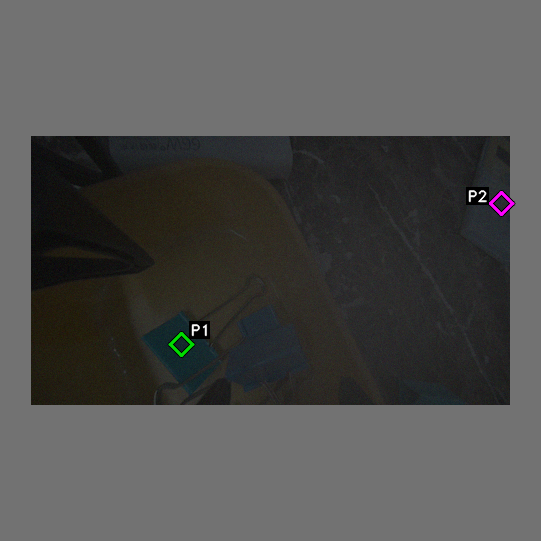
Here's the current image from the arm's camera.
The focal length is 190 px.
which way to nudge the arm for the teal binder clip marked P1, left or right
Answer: Left.
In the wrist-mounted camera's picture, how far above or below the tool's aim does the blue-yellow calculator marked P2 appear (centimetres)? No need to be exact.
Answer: Up by 7 cm.
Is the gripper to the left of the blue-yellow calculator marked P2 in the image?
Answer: Yes.
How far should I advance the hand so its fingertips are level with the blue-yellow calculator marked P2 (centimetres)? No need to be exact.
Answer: ~19 cm.
